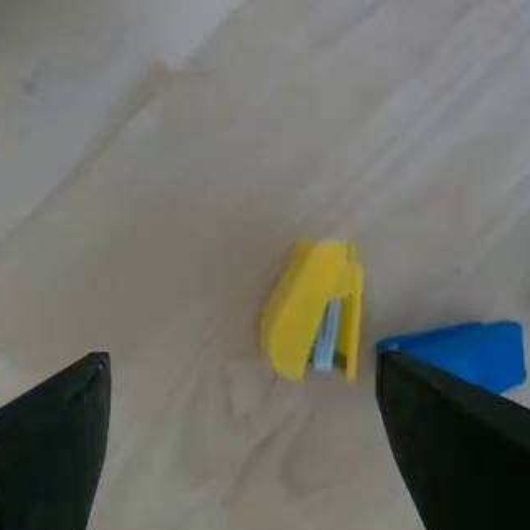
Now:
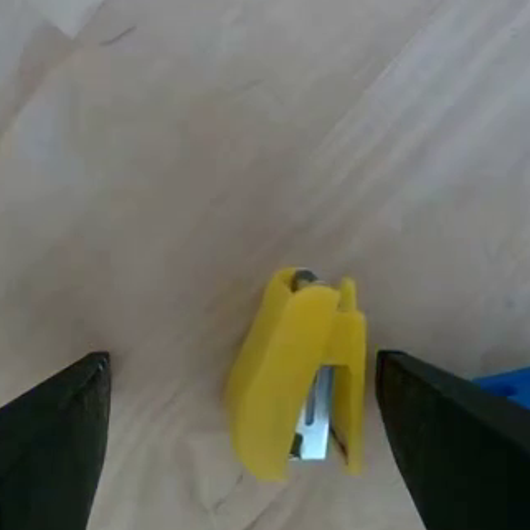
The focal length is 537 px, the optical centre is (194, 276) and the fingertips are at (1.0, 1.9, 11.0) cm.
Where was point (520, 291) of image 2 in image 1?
[466, 264]
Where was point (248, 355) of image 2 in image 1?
[281, 291]
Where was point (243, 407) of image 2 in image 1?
[274, 325]
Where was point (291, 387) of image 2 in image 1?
[310, 314]
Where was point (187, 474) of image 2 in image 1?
[226, 391]
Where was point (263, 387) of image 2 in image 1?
[292, 308]
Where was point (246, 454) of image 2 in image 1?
[277, 358]
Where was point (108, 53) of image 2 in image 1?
[202, 83]
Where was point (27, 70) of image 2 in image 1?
[139, 94]
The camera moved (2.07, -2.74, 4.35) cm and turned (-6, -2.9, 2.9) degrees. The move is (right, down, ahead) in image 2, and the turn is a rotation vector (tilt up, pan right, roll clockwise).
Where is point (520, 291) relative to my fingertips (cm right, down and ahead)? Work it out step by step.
Match in image 1: (466, 264)
Lens distortion: small
Corrected for the turn = (466, 264) rotated by (6, 2.9, -2.9) degrees = (501, 191)
Disparity in y = 191 - 291 = -100 px
Pixels from centre = 191 - 276 = -85 px
Depth = (focal length · move down - pixels from centre · move ahead) / disparity = (537 · (-2.74) - (-85) · 4.35) / (-100) = (-1471.38 - (-369.75)) / (-100) = -1101.63 / (-100) = 11.0 cm
Right of the camera = (x - centre x) · depth / focal length = (520 - 194) · 11.0 / 537 = 6.7 cm
Down from the camera = (y - centre y) · depth / focal length = (291 - 276) · 11.0 / 537 = 0.3 cm
From the fingertips = (right, down, depth) - fingertips = (6.7, 0.3, 11.0) - (1.0, 1.9, 11.0) = (5.7, -1.6, 0.0) cm
If I closed now, would that point be between the fingertips? no
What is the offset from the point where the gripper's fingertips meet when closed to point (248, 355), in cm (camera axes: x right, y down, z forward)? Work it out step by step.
Match in image 1: (281, 291)
Lens distortion: small
Corrected for the turn = (281, 291) rotated by (6, 2.9, -2.9) degrees = (309, 229)
Disparity in y = 229 - 355 = -126 px
Pixels from centre = 229 - 276 = -47 px
Depth = (focal length · move down - pixels from centre · move ahead) / disparity = (537 · (-2.74) - (-47) · 4.35) / (-126) = (-1471.38 - (-204.45)) / (-126) = -1266.93 / (-126) = 10.1 cm
Right of the camera = (x - centre x) · depth / focal length = (248 - 194) · 10.1 / 537 = 1.0 cm
Down from the camera = (y - centre y) · depth / focal length = (355 - 276) · 10.1 / 537 = 1.5 cm
From the fingertips = (right, down, depth) - fingertips = (1.0, 1.5, 10.1) - (1.0, 1.9, 11.0) = (0.0, -0.4, -0.9) cm
If I closed now, would that point be between the fingertips? yes
